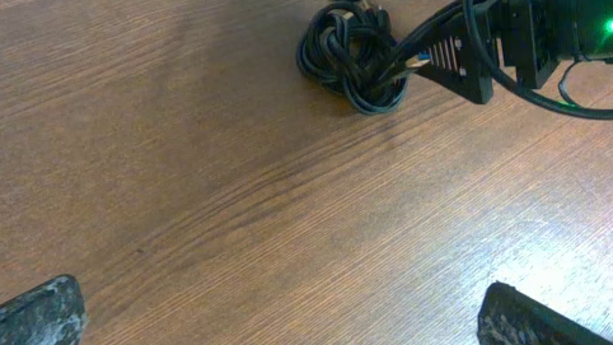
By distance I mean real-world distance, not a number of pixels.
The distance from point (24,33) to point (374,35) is 30.4 centimetres.
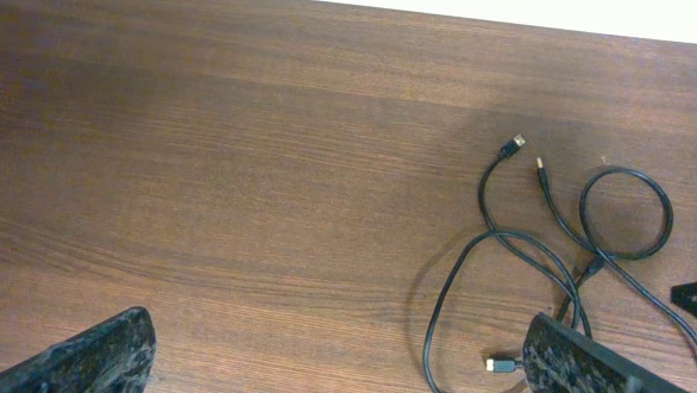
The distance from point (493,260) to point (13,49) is 69.2 centimetres.
